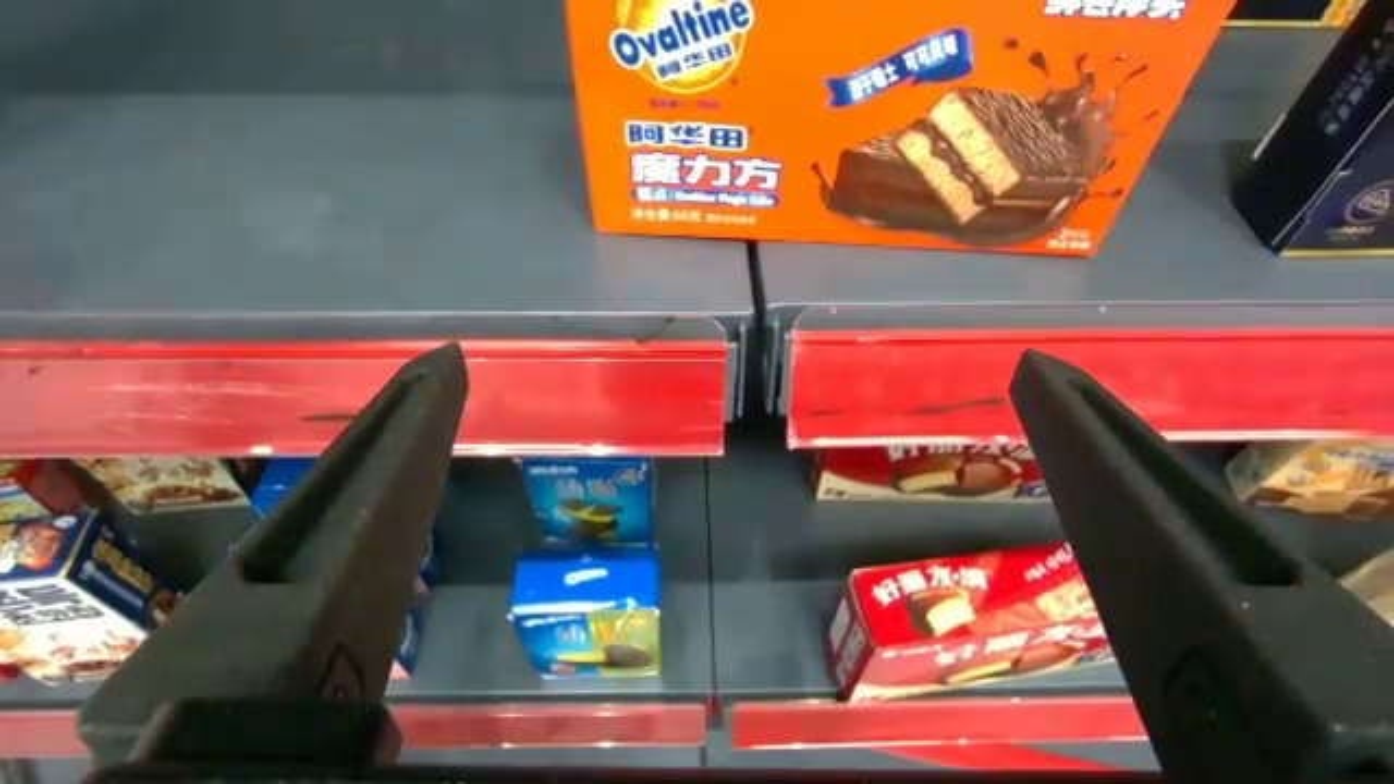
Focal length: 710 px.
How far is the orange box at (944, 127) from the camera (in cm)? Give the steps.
Actual size ~ 16.8 cm
Opposite edges: (582, 127), (1164, 127)
Apparent size = 1164 - 582 = 582 px
Distance from the camera = focal length * actual size / apparent size = 710 * 16.8 / 582 = 20.5 cm
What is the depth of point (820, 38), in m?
0.19
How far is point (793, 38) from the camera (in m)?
0.19
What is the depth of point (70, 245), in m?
0.24
